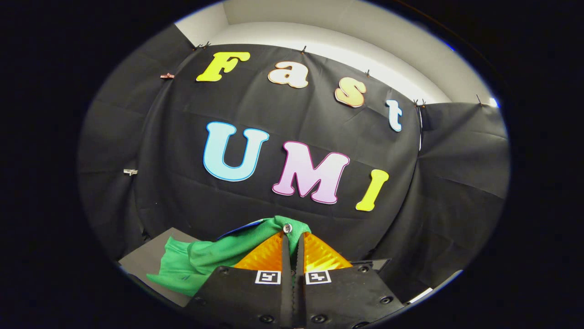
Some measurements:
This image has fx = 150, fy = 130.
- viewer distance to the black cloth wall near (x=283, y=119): 28.1 inches
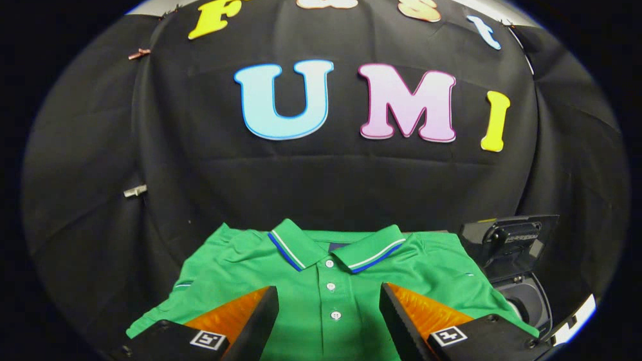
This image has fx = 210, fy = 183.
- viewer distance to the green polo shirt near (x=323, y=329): 5.5 inches
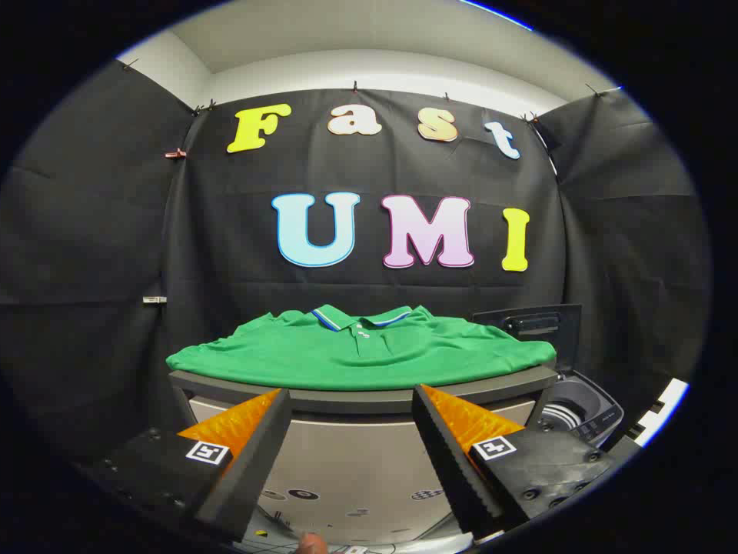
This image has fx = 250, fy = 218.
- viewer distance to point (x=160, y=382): 26.8 inches
